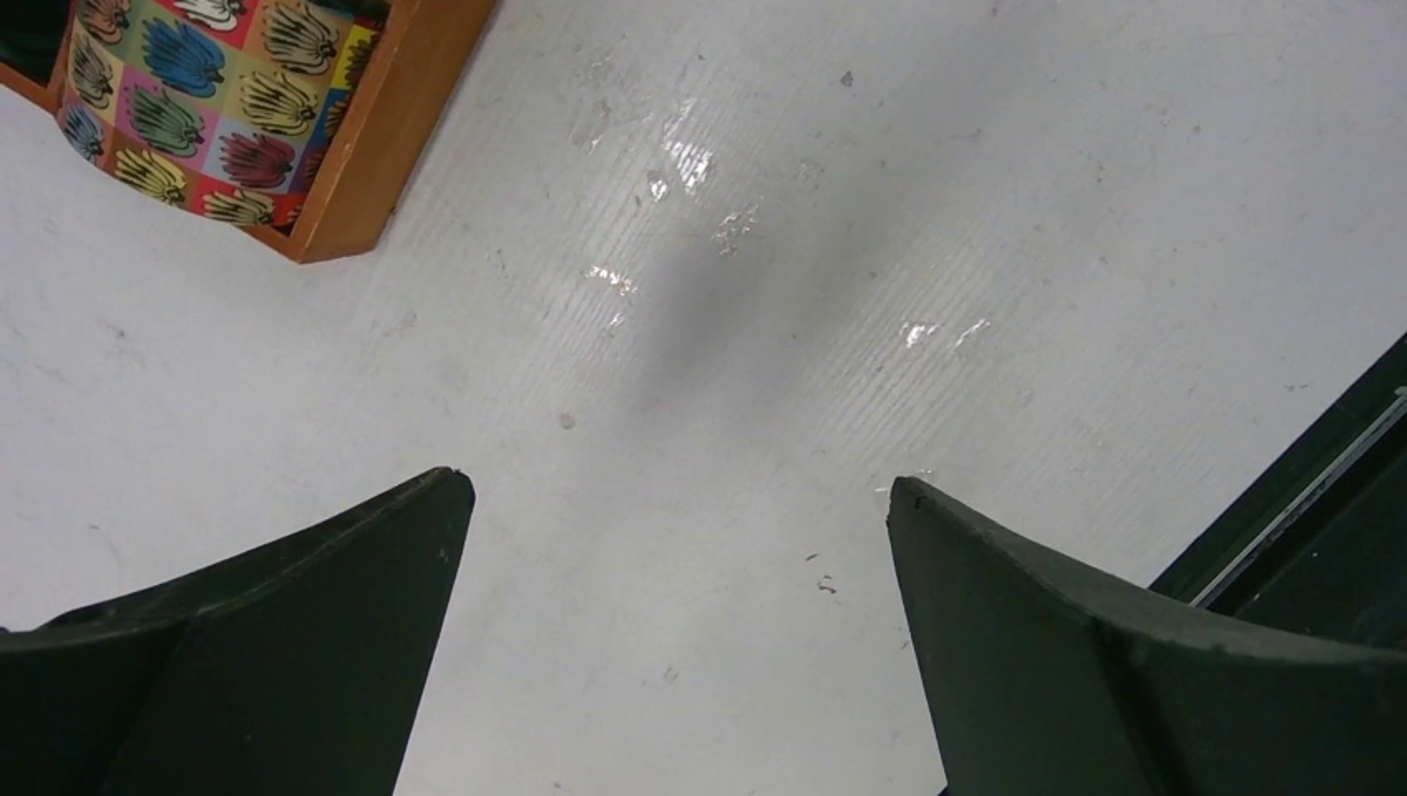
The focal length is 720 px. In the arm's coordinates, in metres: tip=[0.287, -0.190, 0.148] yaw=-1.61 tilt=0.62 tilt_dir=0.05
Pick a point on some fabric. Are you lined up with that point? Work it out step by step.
Fabric: pixel (213, 82)
Going straight down, the gripper lands at: (713, 357)
Error right in the picture ≈ -0.131 m
Error up in the picture ≈ 0.089 m
Picture right, in the arm's axes = (cos(yaw), sin(yaw)) = (cos(-1.61), sin(-1.61)) = (-0.039, -0.999)
Picture up, in the arm's axes = (-sin(yaw), cos(yaw)) = (0.999, -0.039)
Move = error right · picture right + error up · picture up = -0.131 · (-0.039, -0.999) + 0.089 · (0.999, -0.039) = (0.094, 0.127) m
Target = tip + move = (0.287, -0.190) + (0.094, 0.127) = (0.381, -0.063) m
Length of the move = √(0.094² + 0.127²) = 0.158 m
Lined up (within 0.02 m)? 0.158 ≥ 0.02, so no
